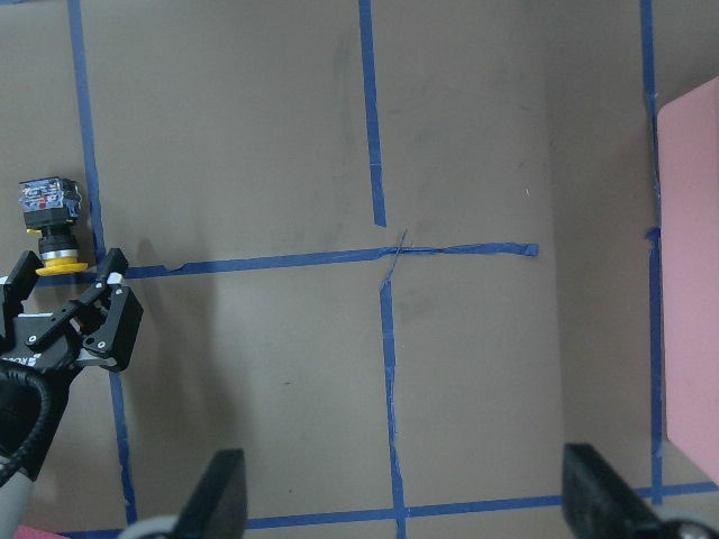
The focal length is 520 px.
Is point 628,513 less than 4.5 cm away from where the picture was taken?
No.
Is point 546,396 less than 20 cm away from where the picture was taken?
No.
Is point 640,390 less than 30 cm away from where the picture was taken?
No.
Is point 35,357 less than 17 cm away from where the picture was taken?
No.
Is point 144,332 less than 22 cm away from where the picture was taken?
No.
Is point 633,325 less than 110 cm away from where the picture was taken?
Yes.
